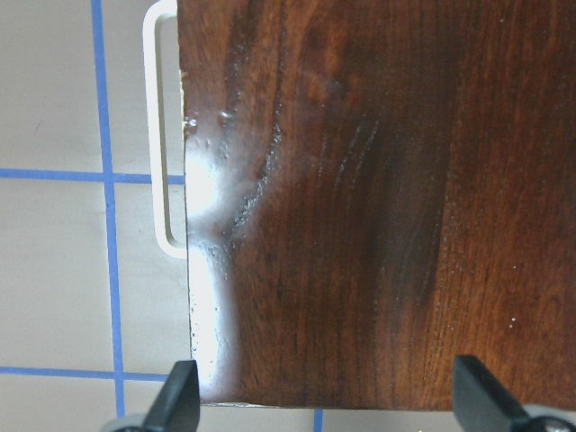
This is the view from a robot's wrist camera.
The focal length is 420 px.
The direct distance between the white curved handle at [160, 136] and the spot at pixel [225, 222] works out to 8.7 centimetres.
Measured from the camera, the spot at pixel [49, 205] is 46.0 centimetres away.
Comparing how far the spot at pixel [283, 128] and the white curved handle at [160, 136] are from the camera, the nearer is the spot at pixel [283, 128].
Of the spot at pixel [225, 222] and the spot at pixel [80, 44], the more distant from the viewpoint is the spot at pixel [80, 44].
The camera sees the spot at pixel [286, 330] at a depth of 25.4 centimetres.
